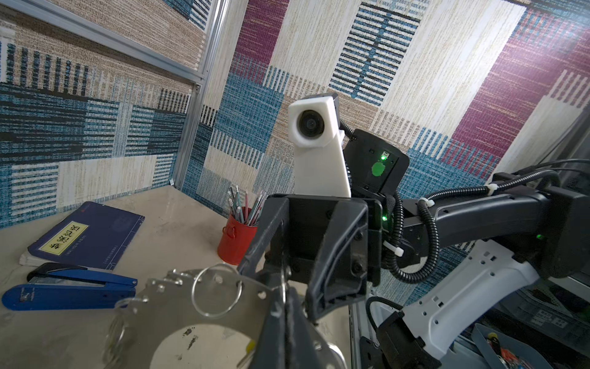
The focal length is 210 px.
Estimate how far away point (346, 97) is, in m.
0.62
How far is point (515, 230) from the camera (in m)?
0.28
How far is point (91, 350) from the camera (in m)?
0.29
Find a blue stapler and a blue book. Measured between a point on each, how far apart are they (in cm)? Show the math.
Blue stapler: at (62, 286), depth ≈ 31.2 cm
Blue book: at (89, 240), depth ≈ 42.3 cm
Offset in the image plane ≈ 7.2 cm
Depth offset = 42.3 - 31.2 = 11.1 cm
Straight-line distance = √(offset in the image plane² + depth offset²) = √(7.2² + 11.1²) = 13.2 cm
